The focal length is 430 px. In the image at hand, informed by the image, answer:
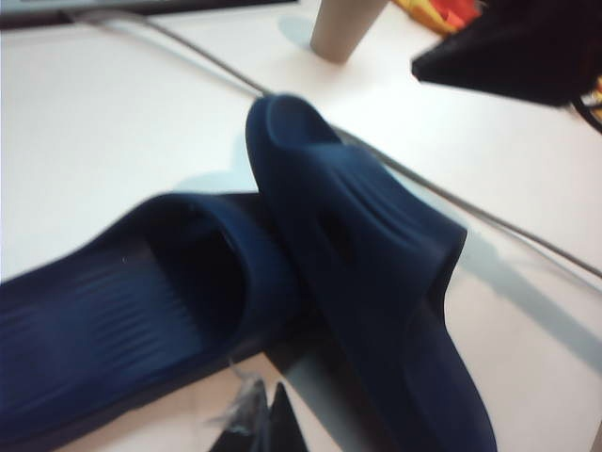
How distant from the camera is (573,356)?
0.389 meters

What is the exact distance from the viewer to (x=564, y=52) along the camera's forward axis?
223 mm

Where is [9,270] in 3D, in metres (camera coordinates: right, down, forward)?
(-0.176, 0.026, 0.252)

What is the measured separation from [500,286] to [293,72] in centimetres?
31.5

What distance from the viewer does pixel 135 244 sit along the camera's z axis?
26.4 cm

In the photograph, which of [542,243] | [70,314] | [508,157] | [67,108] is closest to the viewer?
[70,314]

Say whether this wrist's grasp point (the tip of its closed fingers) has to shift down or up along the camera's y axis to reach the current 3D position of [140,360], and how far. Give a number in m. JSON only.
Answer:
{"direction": "down", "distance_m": 0.033}

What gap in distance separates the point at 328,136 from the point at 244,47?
0.807 feet

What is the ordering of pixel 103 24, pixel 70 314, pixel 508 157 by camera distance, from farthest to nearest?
pixel 508 157 → pixel 103 24 → pixel 70 314

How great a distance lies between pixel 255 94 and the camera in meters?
0.435

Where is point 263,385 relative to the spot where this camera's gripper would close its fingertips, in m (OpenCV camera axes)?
(-0.019, 0.060, 0.169)

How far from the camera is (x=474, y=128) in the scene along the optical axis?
0.564 meters

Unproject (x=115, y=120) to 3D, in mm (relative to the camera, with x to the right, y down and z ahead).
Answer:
(-157, -87, 347)

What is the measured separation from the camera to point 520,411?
0.333m

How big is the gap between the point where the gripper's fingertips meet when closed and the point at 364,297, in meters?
0.143

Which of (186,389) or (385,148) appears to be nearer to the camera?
(186,389)

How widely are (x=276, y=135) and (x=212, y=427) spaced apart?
17.1 cm

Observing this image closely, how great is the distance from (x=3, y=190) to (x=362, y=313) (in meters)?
0.243

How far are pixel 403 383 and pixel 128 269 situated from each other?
171mm

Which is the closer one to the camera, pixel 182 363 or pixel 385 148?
pixel 182 363

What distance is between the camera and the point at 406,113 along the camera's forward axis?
523 mm

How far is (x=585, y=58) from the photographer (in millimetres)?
222

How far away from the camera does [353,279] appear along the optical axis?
23.4 cm

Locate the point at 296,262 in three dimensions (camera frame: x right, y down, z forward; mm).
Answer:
(-7, 21, 251)

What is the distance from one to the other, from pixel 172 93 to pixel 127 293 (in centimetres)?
21.6

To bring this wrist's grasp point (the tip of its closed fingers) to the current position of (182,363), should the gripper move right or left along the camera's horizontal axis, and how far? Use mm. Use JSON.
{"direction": "left", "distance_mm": 60}

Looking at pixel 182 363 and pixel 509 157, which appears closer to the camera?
pixel 182 363
